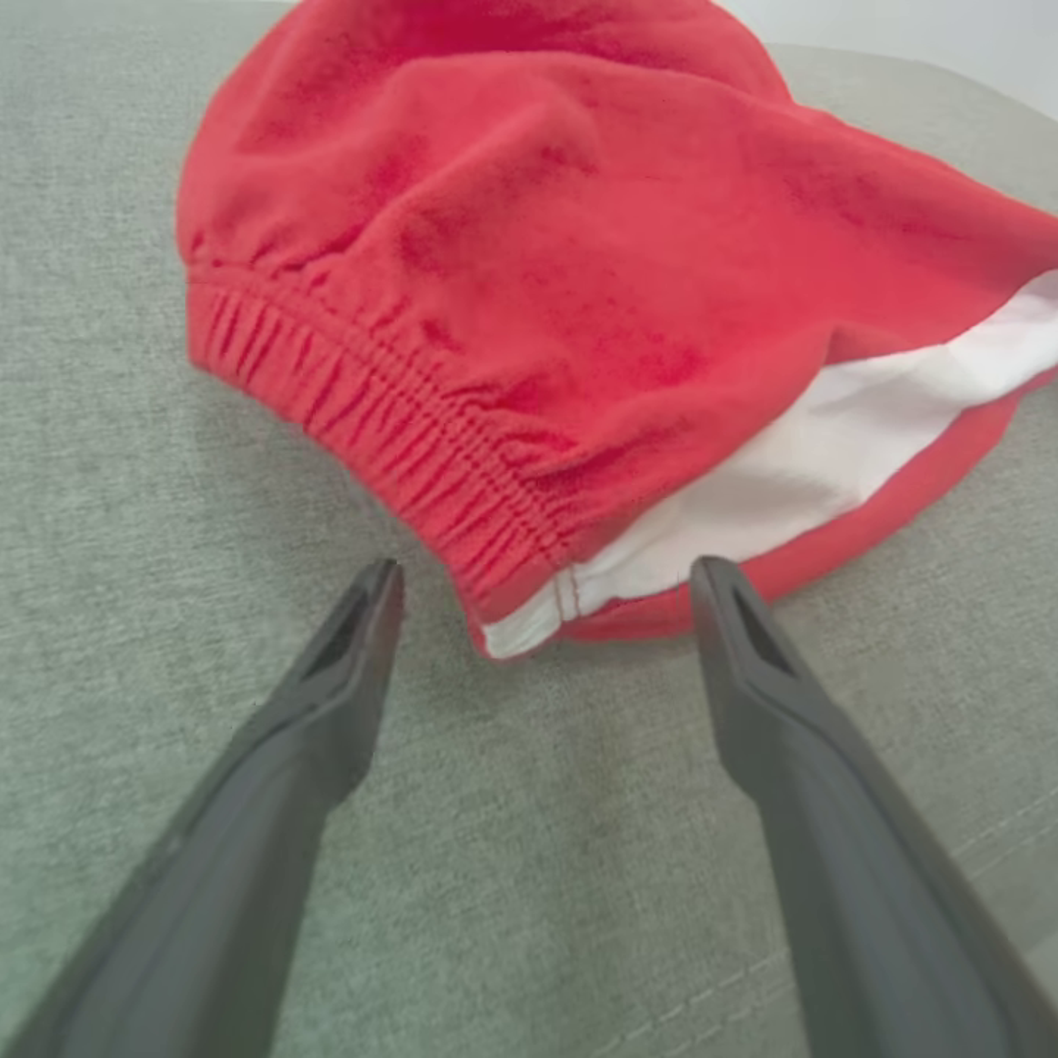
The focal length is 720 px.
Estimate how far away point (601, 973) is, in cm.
11.7
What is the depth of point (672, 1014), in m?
0.118
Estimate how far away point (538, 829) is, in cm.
12.6
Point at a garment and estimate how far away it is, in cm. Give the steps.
Position in the image: (651, 321)
Edge pixels: (210, 106), (917, 510)
Apparent size = sqrt((917 - 210)^2 + (510 - 106)^2) = 814 px
Actual size: about 17.5 cm
Depth = focal length * actual size / apparent size = 720 * 17.5 / 814 = 15.5 cm
